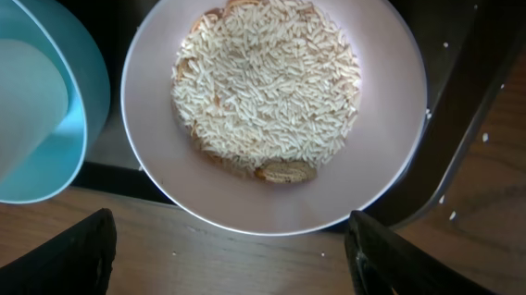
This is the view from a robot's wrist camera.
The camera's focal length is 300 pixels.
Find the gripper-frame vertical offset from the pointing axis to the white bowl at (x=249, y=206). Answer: down: 30 mm
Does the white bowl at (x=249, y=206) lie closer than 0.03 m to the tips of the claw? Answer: no
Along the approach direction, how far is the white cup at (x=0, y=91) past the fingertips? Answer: 51 mm
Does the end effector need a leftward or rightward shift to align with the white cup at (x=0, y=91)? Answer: left
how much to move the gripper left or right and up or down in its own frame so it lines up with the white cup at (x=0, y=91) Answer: left: 98 mm, up: 32 mm
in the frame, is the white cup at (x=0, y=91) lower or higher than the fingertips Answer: higher
